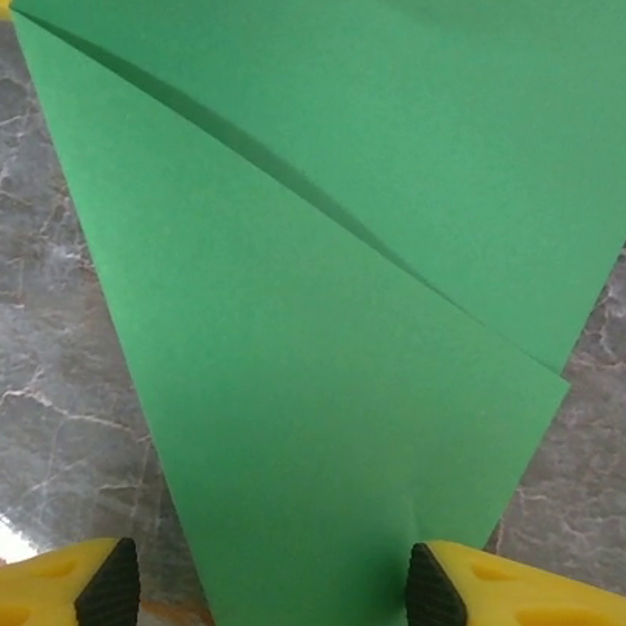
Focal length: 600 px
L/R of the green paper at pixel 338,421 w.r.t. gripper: right
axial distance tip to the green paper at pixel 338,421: 0.015m
